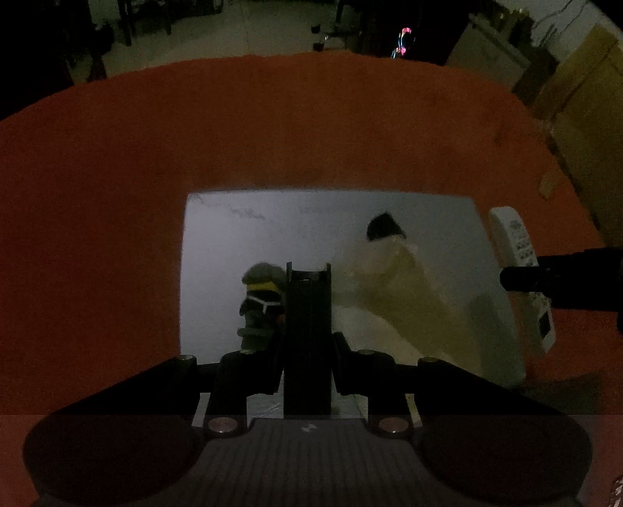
Comparing how far the point at (346, 305) and the black rectangular block @ (308, 312) are from the camera, the nearer is the black rectangular block @ (308, 312).
In this photo, of the point at (120, 148) and the point at (58, 305), the more distant one is the point at (120, 148).
The distance from the camera to the point at (374, 291) is 0.221 metres.
Depth comparison of the point at (403, 175) and the point at (507, 220): the farther is the point at (403, 175).
The point at (191, 178) has a depth from the camera of 0.330 metres.
A string stretched from the point at (346, 305) to the black rectangular block @ (308, 312) would measure 0.102 metres.
